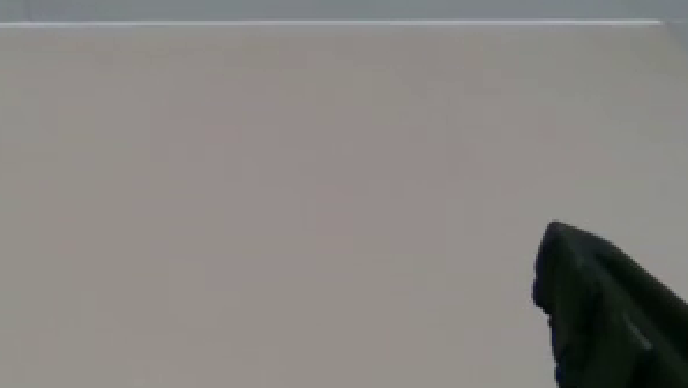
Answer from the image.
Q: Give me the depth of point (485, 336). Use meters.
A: 0.432
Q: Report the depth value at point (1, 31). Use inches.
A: 25.7
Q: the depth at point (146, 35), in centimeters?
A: 65.9
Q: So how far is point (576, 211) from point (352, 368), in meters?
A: 0.205
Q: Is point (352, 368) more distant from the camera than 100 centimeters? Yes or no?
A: No
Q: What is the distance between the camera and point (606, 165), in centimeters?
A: 57.3
